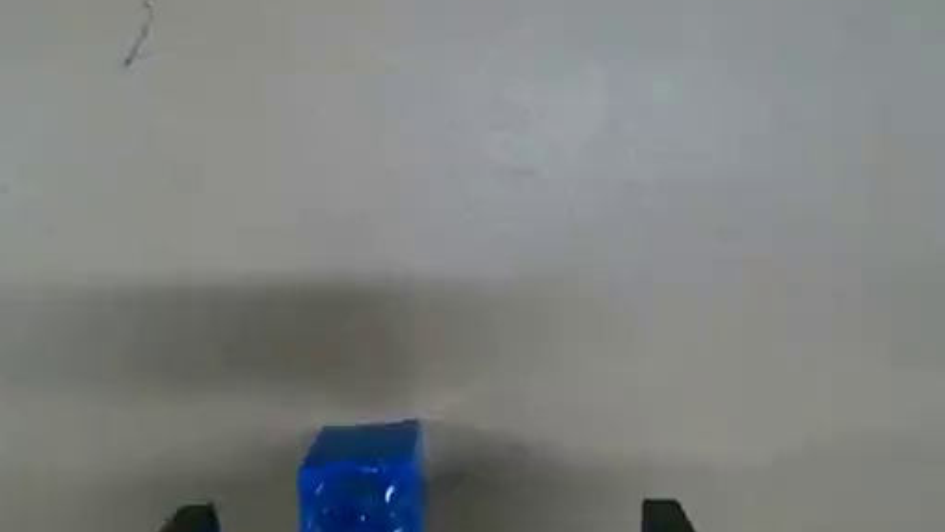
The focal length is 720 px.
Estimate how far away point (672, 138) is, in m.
0.215
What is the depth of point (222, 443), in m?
0.212
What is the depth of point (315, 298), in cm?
21.2
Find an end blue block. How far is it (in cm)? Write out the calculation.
Pixel: (359, 480)
Edges: (300, 511), (423, 511)
Size in the image = 423 - 300 = 123 px
Actual size ~ 2.9 cm
Depth = focal length * actual size / size in the image = 720 * 2.9 / 123 = 17.0 cm
